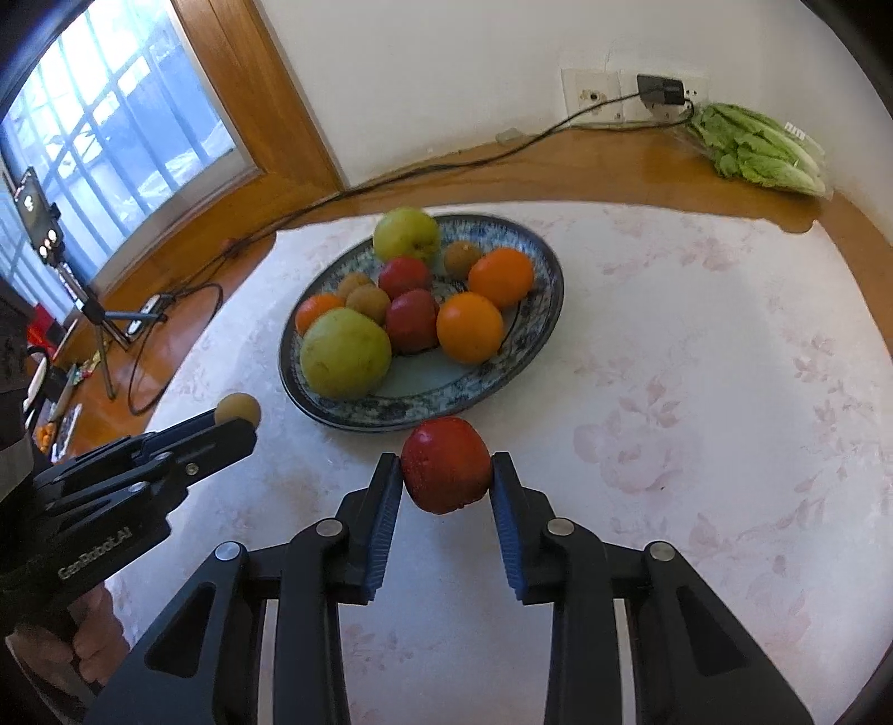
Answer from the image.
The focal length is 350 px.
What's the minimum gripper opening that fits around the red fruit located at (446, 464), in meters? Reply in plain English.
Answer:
My estimate is 0.03m.
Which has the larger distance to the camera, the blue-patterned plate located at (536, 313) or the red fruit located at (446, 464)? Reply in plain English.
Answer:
That would be the blue-patterned plate.
